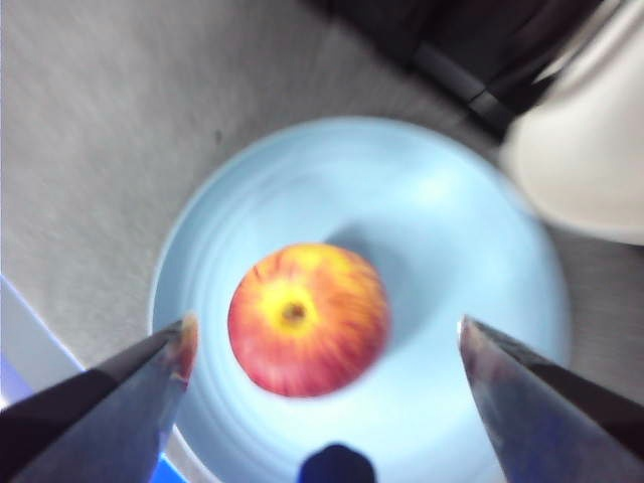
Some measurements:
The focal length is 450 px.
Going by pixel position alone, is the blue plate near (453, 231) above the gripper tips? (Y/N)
Y

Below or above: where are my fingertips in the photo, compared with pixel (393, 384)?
above

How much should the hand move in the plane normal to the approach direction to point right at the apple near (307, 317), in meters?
left 0.009 meters / down 0.022 meters

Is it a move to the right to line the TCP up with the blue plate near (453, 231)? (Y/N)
Y

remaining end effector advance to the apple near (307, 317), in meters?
0.043 meters

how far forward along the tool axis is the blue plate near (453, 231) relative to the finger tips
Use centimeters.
10.5 centimeters

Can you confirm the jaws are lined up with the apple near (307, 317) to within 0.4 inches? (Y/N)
N

